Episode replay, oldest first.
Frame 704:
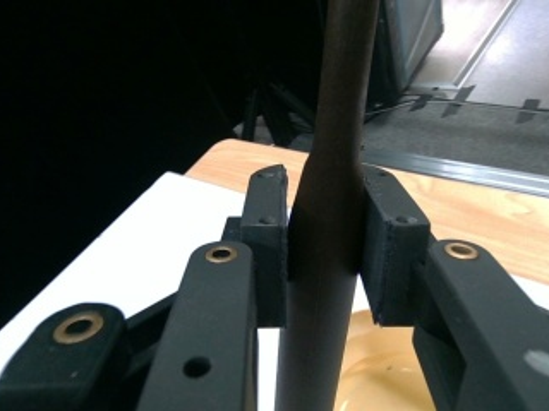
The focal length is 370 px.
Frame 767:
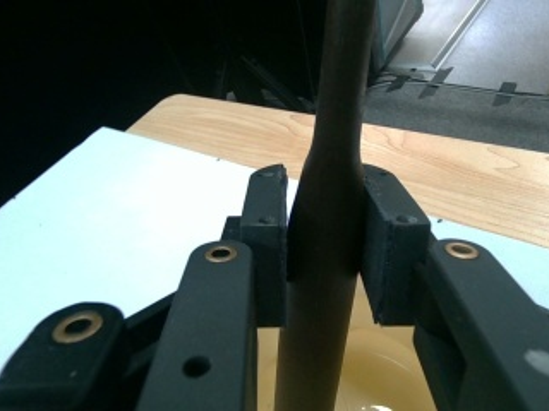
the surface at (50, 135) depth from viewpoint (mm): 991
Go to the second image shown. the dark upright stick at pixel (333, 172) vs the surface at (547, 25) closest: dark upright stick at pixel (333, 172)
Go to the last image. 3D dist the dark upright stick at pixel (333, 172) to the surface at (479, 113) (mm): 1390
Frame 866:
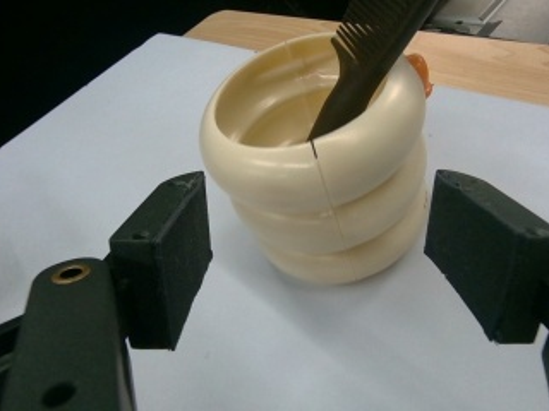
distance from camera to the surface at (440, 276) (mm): 192
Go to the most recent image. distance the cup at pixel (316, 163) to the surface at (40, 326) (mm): 97
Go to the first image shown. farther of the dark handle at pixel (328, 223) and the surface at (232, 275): dark handle at pixel (328, 223)
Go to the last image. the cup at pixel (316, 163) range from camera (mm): 135
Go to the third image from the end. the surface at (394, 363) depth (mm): 235
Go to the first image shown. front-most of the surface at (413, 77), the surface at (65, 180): surface at (65, 180)
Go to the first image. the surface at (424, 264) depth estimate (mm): 76
